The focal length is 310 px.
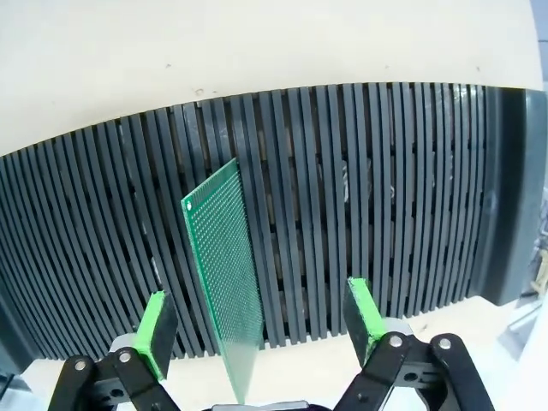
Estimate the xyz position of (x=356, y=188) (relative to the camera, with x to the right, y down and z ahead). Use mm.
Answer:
(49, -15, 183)

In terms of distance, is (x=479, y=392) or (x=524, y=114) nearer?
(x=479, y=392)

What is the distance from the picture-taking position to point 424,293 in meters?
0.22

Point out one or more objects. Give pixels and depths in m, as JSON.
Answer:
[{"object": "long black ribbed rack", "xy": [385, 198], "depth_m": 0.187}]

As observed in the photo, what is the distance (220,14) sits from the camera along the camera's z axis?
160mm

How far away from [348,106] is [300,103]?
2.8cm

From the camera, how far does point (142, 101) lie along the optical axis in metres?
0.17

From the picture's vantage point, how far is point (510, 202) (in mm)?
185

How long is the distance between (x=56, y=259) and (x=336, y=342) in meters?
0.23

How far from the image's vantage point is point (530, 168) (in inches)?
6.60

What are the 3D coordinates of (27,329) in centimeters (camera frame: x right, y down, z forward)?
(-21.5, 10.1, 19.3)

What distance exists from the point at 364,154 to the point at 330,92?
4.1cm

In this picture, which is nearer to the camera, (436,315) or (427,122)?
(427,122)

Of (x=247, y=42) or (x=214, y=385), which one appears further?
(x=214, y=385)

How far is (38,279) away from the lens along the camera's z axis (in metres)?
0.18

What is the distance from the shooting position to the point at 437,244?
204 millimetres

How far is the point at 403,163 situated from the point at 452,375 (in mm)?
140

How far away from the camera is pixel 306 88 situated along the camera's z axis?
161 mm
